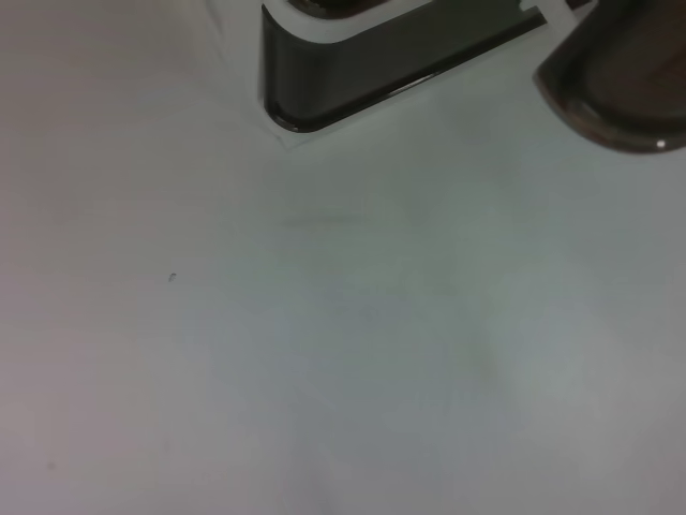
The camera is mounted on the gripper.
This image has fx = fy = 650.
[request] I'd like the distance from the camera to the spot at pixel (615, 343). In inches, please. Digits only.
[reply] 12
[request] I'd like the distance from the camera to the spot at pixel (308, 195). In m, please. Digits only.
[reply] 0.29
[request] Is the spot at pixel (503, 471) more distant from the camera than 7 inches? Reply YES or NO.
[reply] YES
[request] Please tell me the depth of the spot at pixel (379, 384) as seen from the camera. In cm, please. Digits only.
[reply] 29
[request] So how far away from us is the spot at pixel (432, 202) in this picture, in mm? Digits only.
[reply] 296
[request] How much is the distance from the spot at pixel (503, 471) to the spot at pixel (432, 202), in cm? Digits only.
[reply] 12
